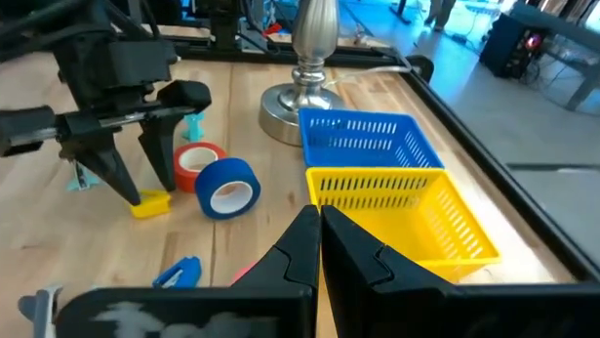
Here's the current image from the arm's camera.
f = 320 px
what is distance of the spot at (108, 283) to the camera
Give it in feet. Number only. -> 0.9
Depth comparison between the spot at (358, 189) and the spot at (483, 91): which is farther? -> spot at (483, 91)
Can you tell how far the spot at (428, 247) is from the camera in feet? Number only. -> 1.1
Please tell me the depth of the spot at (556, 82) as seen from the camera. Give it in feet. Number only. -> 9.9
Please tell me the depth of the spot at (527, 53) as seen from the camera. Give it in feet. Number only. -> 9.9
